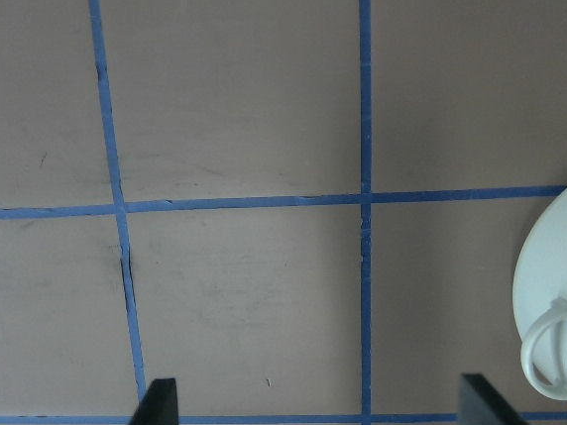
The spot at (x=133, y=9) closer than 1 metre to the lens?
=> Yes.
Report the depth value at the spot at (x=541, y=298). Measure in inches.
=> Approx. 14.6 inches.
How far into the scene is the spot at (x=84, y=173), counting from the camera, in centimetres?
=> Approx. 44.5 centimetres.
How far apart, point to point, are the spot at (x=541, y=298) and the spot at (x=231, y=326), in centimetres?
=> Approx. 28.5 centimetres.
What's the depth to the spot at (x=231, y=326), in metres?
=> Approx. 0.470 metres.
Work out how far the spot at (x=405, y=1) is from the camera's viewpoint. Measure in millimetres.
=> Approx. 401 millimetres.
